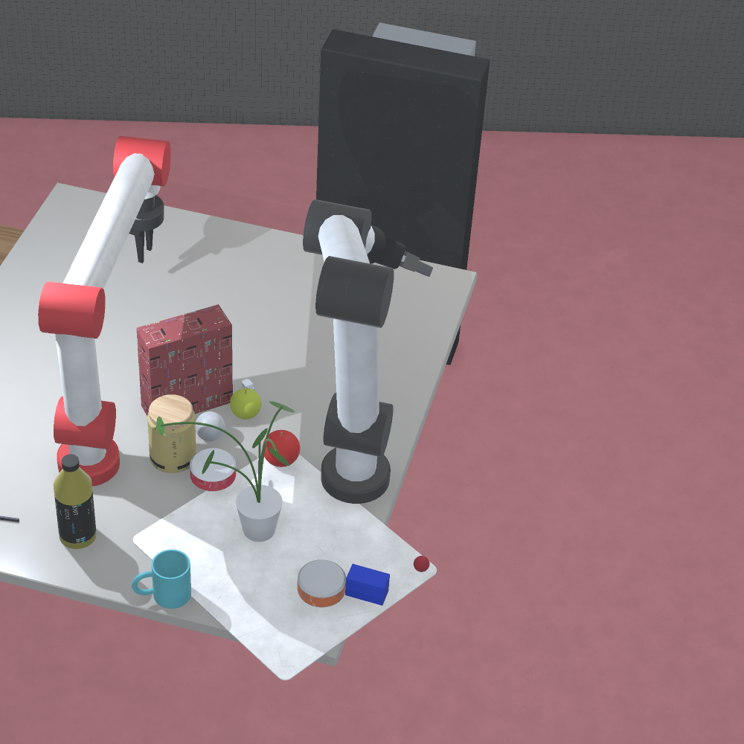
**I'm checking: the block at <367, 584> further than 6 meters from the camera?**
No

**Judging from the image, how far is point <222, 172> from the bottle at <74, 504>?**
Roughly 2.36 meters in a straight line.

**How far into the scene is the bottle at <74, 504>, counting from the camera?**
Roughly 3.01 meters.

**Is point <370, 369> nearer than 2 meters to the camera or not?**
No

**Work out how far the jar at <175, 437> is from the camera's viewpoint.**
Close to 3.16 meters.

**From this vantage point, how far off is the can at <321, 583>?**
Roughly 3.01 meters from the viewpoint.

